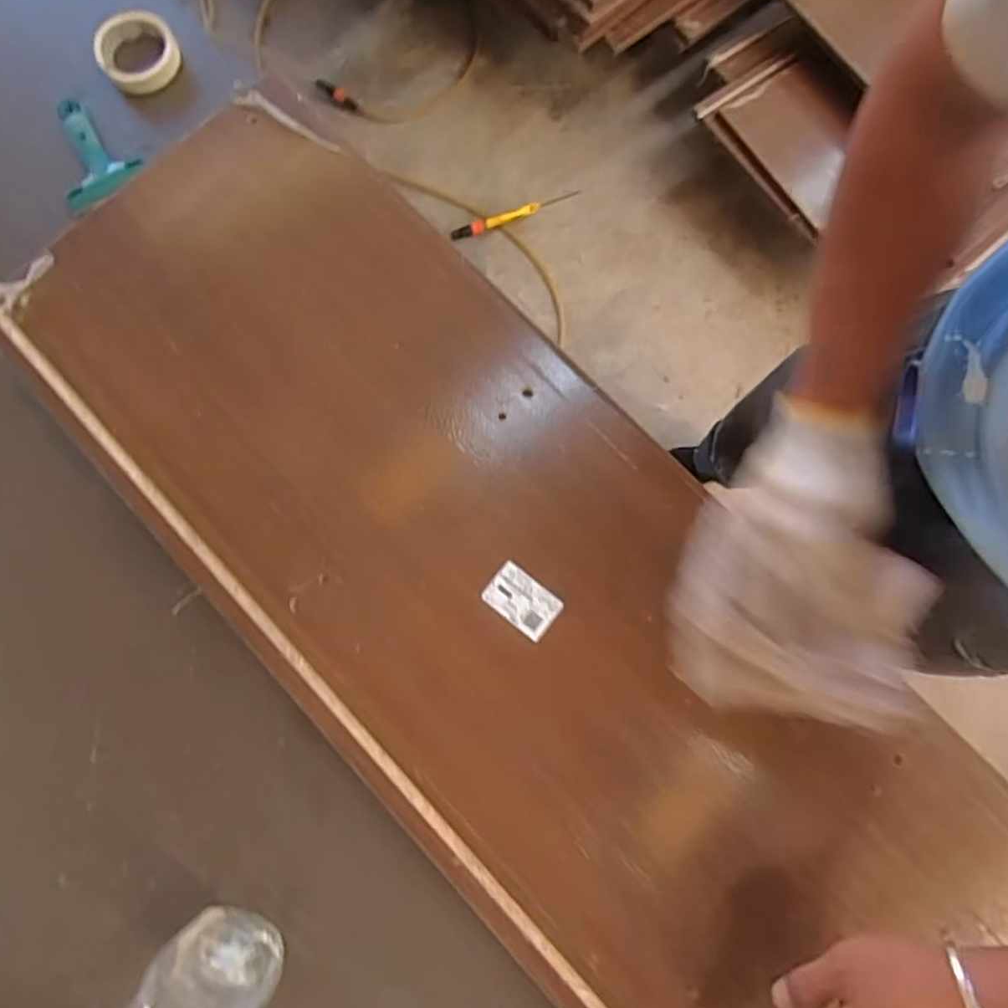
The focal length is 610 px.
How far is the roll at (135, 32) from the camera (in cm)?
73.5
